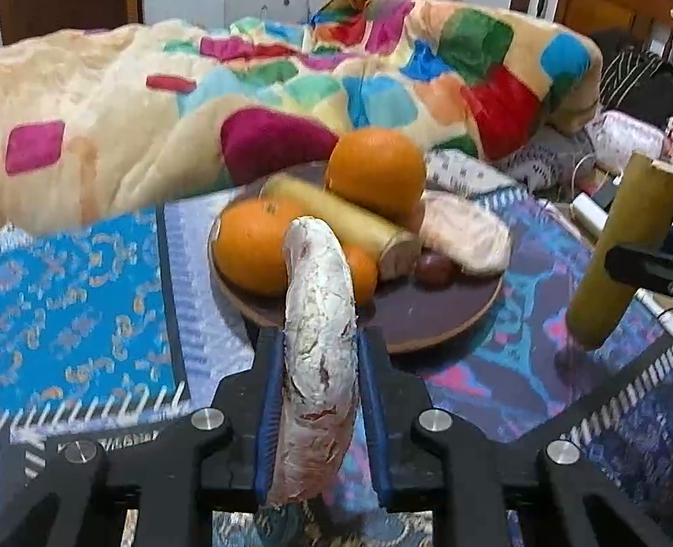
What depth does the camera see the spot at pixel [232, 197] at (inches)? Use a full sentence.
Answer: In this image, the depth of the spot at pixel [232, 197] is roughly 13.2 in.
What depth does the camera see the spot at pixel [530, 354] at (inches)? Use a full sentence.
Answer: In this image, the depth of the spot at pixel [530, 354] is roughly 9.3 in.
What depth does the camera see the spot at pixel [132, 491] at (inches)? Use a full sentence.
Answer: In this image, the depth of the spot at pixel [132, 491] is roughly 2.5 in.
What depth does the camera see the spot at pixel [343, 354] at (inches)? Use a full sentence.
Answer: In this image, the depth of the spot at pixel [343, 354] is roughly 4.5 in.
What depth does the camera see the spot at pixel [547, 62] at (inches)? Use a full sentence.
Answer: In this image, the depth of the spot at pixel [547, 62] is roughly 22.4 in.
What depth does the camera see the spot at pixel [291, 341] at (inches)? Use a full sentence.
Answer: In this image, the depth of the spot at pixel [291, 341] is roughly 4.6 in.
